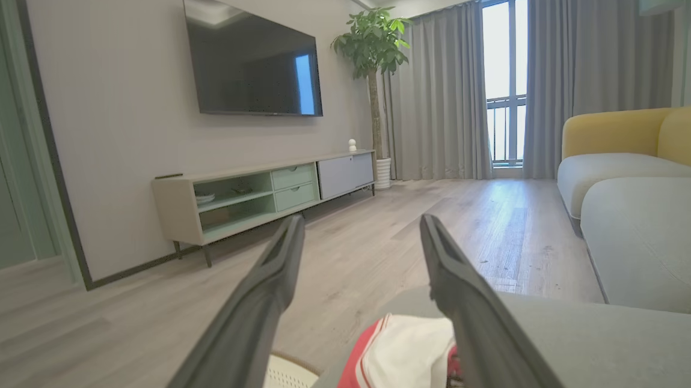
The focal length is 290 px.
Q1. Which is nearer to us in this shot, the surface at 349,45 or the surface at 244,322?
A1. the surface at 244,322

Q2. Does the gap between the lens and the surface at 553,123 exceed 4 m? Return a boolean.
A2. false

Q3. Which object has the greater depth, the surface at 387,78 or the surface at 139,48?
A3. the surface at 387,78

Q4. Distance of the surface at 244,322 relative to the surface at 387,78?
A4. roughly 4.25 m

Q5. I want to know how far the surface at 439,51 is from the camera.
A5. roughly 3.57 m

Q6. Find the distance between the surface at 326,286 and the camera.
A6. roughly 1.31 m

